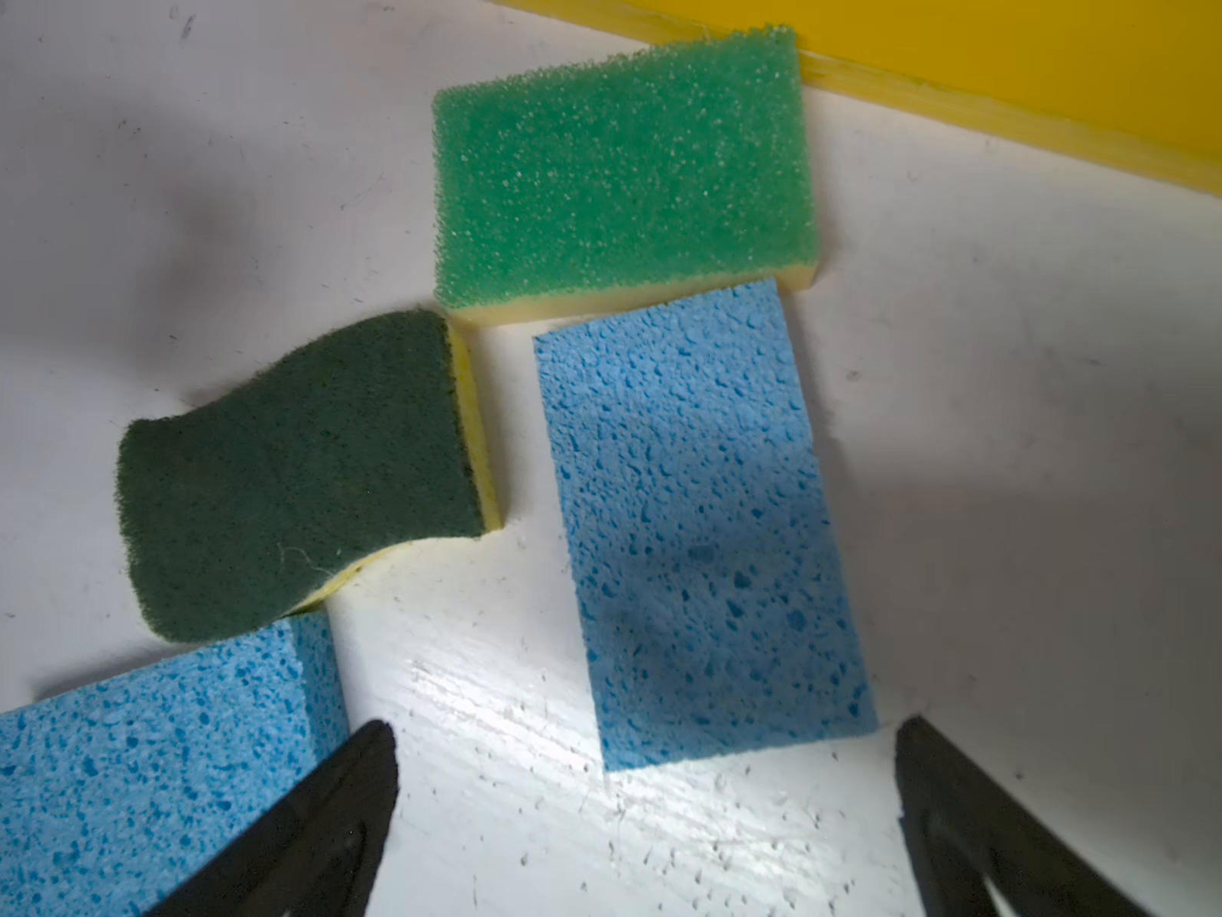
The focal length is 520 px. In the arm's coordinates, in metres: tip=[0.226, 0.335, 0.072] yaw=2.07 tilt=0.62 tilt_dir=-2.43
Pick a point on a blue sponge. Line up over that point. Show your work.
Blue sponge: at (707, 571)
Going straight down, the gripper lands at: (668, 672)
Offset right in the image ≈ 0.011 m
Offset up in the image ≈ 0.026 m
Image right, in the arm's axes = (cos(yaw), sin(yaw)) = (cos(2.07), sin(2.07)) = (-0.479, 0.878)
Image up, in the arm's axes = (-sin(yaw), cos(yaw)) = (-0.878, -0.479)
Move = offset right * image right + offset up * image up = 0.011 * (-0.479, 0.878) + 0.026 * (-0.878, -0.479) = (-0.028, -0.003) m
Goal = tip + move = (0.226, 0.335) + (-0.028, -0.003) = (0.198, 0.332) m
Length of the move = sqrt((-0.028)^2 + (-0.003)^2) = 0.028 m
Lined up before the move (within 0.02 m)? 0.028 >= 0.02, so no
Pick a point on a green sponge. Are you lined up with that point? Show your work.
Green sponge: at (626, 173)
Going straight down, the gripper lands at: (668, 672)
Offset right in the image ≈ -0.010 m
Offset up in the image ≈ 0.134 m
Image right, in the arm's axes = (cos(yaw), sin(yaw)) = (cos(2.07), sin(2.07)) = (-0.479, 0.878)
Image up, in the arm's axes = (-sin(yaw), cos(yaw)) = (-0.878, -0.479)
Move = offset right * image right + offset up * image up = -0.010 * (-0.479, 0.878) + 0.134 * (-0.878, -0.479) = (-0.113, -0.073) m
Goal = tip + move = (0.226, 0.335) + (-0.113, -0.073) = (0.113, 0.262) m
Length of the move = sqrt((-0.113)^2 + (-0.073)^2) = 0.135 m
Lined up (within 0.02 m)? 0.135 >= 0.02, so no
